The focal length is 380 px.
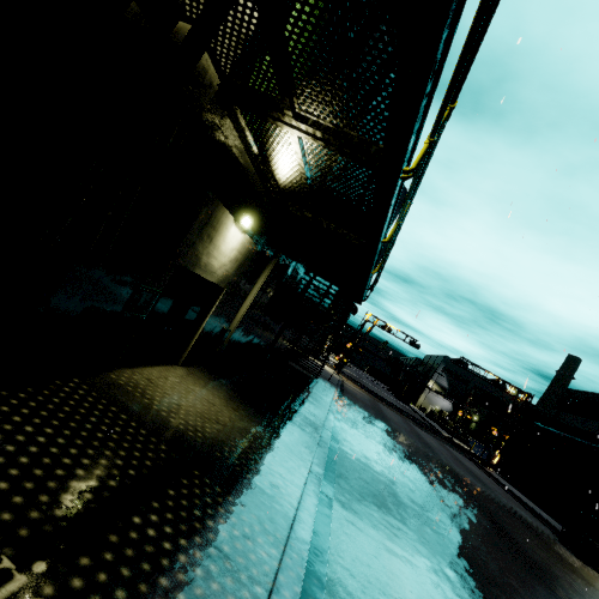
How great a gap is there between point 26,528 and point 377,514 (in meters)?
8.08

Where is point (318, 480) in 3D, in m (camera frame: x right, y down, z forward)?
(0.35, 3.78, 8.04)

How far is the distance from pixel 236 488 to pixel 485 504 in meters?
18.8

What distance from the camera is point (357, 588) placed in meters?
5.72

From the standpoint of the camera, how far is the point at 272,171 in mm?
7858

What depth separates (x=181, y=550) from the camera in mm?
3854

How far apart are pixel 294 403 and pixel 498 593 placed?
24.9 ft

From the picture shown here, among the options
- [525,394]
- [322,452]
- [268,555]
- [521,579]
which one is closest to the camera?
[268,555]

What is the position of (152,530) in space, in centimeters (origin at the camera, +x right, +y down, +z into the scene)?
(-153, 239, 387)

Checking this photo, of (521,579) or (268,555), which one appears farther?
(521,579)

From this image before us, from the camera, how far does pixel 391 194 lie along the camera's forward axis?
5065mm

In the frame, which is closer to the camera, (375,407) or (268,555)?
(268,555)

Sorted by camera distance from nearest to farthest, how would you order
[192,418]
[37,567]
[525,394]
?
[37,567] < [192,418] < [525,394]

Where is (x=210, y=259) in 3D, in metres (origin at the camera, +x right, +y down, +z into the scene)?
(-1.99, -0.88, 8.30)

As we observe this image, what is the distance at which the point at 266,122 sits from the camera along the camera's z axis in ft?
19.3

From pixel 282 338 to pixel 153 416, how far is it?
14.5 metres

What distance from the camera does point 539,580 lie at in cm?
1226

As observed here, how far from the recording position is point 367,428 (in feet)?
68.6

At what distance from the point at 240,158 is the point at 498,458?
154ft

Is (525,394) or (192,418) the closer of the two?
(192,418)

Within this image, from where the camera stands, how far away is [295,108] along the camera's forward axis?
496 cm

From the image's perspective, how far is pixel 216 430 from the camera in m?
7.38

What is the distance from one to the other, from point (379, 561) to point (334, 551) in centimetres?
119
